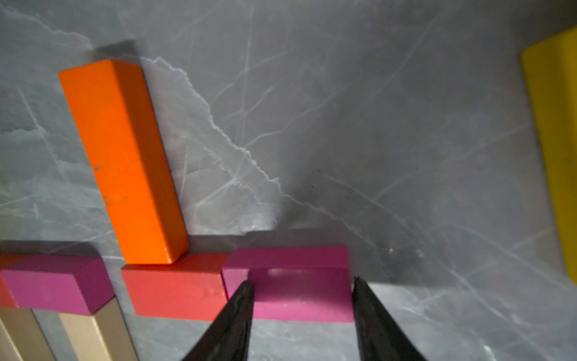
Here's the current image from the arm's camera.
(1) How far in front of the tool tip does the orange block at pixel (x=105, y=87) sit along the approach axis, ignoring sideways offset, in inches? Reply in plain English.
Solution: That'd be 1.1 in.
(2) How far in front of the tool tip does the magenta block at pixel (x=63, y=283) sit along the approach axis, ignoring sideways offset, in inches? Reply in plain English.
Solution: That'd be 0.7 in.
(3) how far do my fingers have to go to hit the pink block at pixel (x=301, y=279), each way
[inches] Reply in plain English.
Solution: Should be 0.1 in to the right, 0.4 in up and 0.0 in back.
(4) how far is the magenta block at pixel (x=63, y=283) off the gripper centerline, left or right, in inches? Reply in plain English.
Solution: My estimate is 5.5 in to the left.
(5) Alignment to the orange block at pixel (x=105, y=87), two components please: lateral and vertical. [inches] Reply in plain English.
Solution: It needs 3.1 in to the left and 3.2 in up.
